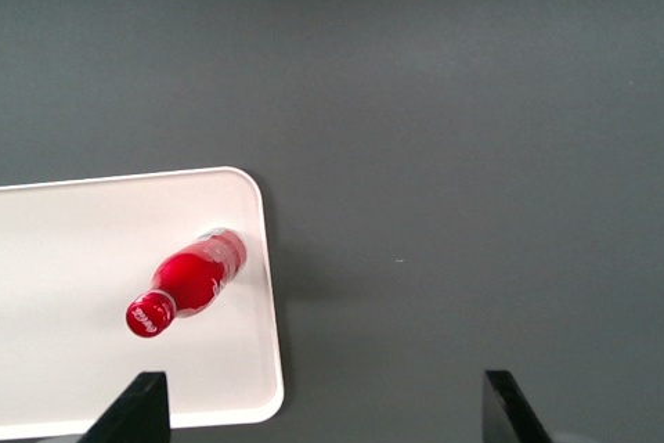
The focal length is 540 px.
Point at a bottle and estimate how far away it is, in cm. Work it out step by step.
Position in the image: (188, 280)
Edge pixels: (164, 261), (207, 305)
Size in pixels = √((207 − 164)² + (305 − 261)²) = 62 px
Real size ≈ 4.8 cm
Depth = focal length × real size / size in pixels = 540 × 4.8 / 62 = 41.8 cm
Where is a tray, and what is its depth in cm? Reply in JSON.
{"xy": [25, 273], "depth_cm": 54.6}
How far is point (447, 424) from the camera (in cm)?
56.3
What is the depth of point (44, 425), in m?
0.57
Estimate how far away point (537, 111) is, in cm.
51.8
